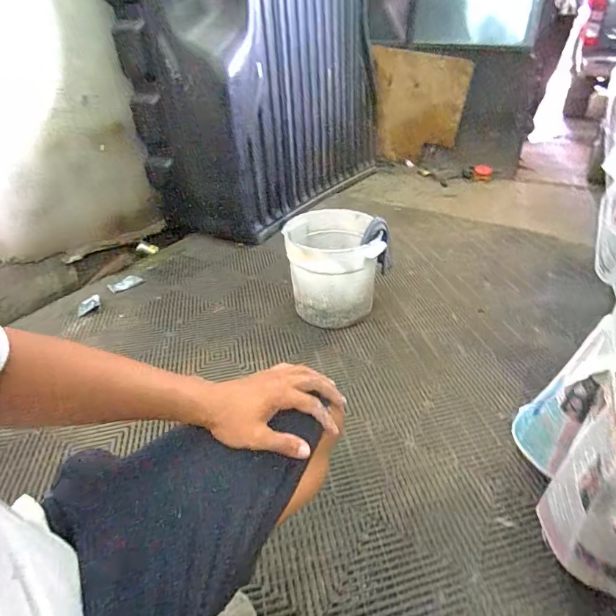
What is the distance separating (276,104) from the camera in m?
1.884

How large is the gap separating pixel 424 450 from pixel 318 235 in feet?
2.492

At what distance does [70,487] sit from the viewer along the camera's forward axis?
51.0 cm

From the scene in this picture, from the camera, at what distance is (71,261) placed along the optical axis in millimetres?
1847

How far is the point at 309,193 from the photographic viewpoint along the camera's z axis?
2179 millimetres

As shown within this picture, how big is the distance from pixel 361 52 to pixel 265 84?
652 millimetres

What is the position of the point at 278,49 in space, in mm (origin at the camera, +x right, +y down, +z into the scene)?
(-129, -1123, 1717)

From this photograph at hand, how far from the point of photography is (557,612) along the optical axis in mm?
731

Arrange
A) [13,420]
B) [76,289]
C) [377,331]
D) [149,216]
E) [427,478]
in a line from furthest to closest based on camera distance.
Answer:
1. [149,216]
2. [76,289]
3. [377,331]
4. [427,478]
5. [13,420]

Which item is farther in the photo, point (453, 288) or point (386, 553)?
point (453, 288)

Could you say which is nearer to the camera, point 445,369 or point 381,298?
point 445,369

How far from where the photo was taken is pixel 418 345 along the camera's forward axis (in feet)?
4.277

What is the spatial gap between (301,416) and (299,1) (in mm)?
1679

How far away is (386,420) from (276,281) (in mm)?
733

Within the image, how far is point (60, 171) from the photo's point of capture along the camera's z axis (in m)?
1.716

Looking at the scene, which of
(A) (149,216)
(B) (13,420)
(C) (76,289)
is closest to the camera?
(B) (13,420)

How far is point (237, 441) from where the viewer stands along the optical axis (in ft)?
1.699

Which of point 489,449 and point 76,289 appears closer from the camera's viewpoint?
point 489,449

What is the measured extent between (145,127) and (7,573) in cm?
163.0

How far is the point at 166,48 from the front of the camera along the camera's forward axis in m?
1.343

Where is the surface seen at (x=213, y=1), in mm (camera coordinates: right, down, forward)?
(-298, -969, 1244)

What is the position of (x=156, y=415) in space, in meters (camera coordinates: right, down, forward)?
(-0.172, 0.120, 0.509)

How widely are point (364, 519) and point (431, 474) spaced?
18.1 centimetres
